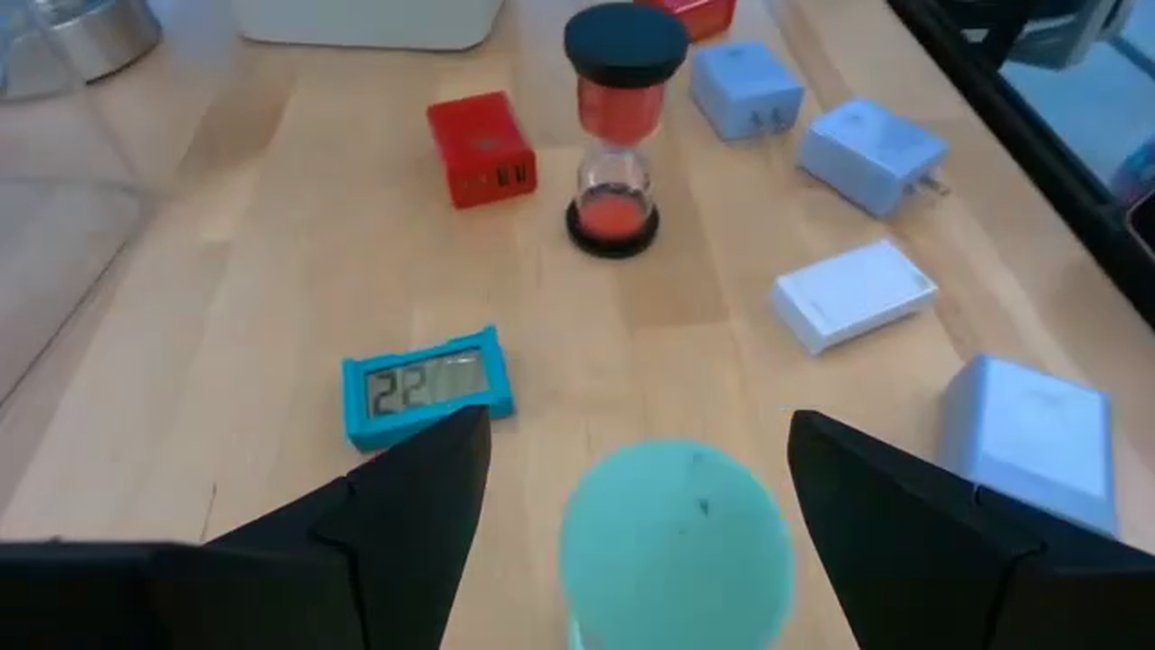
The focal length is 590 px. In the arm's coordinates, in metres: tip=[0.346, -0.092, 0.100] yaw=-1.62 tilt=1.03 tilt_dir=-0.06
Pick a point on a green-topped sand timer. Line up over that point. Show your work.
Green-topped sand timer: pixel (674, 524)
Where the gripper would land: (632, 459)
Offset right in the image ≈ 0.007 m
Offset up in the image ≈ -0.014 m
Image right, in the arm's axes = (cos(yaw), sin(yaw)) = (cos(-1.62), sin(-1.62)) = (-0.049, -0.999)
Image up, in the arm's axes = (-sin(yaw), cos(yaw)) = (0.999, -0.049)
Move = offset right × image right + offset up × image up = 0.007 × (-0.049, -0.999) + (-0.014) × (0.999, -0.049) = (-0.014, -0.006) m
New position = tip + move = (0.346, -0.092) + (-0.014, -0.006) = (0.332, -0.098) m
Length of the move = √((-0.014)² + (-0.006)²) = 0.015 m
Already lined up (within 0.02 m)? 0.015 < 0.02, so yes
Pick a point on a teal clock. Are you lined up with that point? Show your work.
Teal clock: pixel (428, 387)
Where the gripper would land: (632, 459)
Offset right in the image ≈ -0.070 m
Offset up in the image ≈ 0.072 m
Image right, in the arm's axes = (cos(yaw), sin(yaw)) = (cos(-1.62), sin(-1.62)) = (-0.049, -0.999)
Image up, in the arm's axes = (-sin(yaw), cos(yaw)) = (0.999, -0.049)
Move = offset right × image right + offset up × image up = -0.070 × (-0.049, -0.999) + 0.072 × (0.999, -0.049) = (0.075, 0.066) m
New position = tip + move = (0.346, -0.092) + (0.075, 0.066) = (0.421, -0.026) m
Length of the move = √(0.075² + 0.066²) = 0.100 m
Lined up (within 0.02 m)? 0.100 ≥ 0.02, so no
